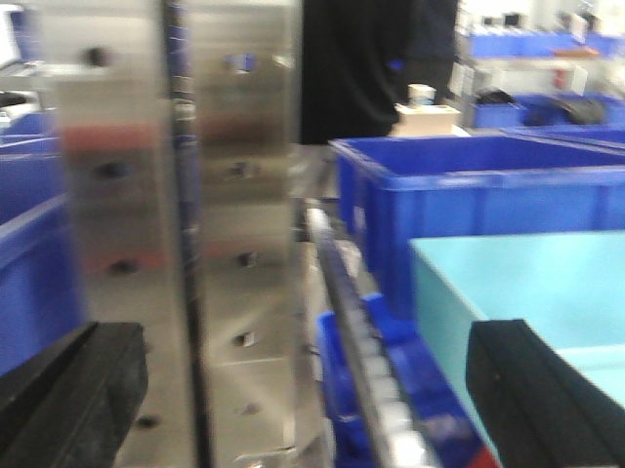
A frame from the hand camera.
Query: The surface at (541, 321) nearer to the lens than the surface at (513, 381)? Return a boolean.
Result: false
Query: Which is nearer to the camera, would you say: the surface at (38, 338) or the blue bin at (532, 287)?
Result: surface at (38, 338)
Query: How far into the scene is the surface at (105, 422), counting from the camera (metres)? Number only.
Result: 0.095
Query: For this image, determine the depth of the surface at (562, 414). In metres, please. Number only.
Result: 0.084
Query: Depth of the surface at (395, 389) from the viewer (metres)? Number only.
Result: 0.432
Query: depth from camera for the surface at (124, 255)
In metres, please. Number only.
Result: 0.254
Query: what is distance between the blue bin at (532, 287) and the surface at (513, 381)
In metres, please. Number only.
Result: 0.481
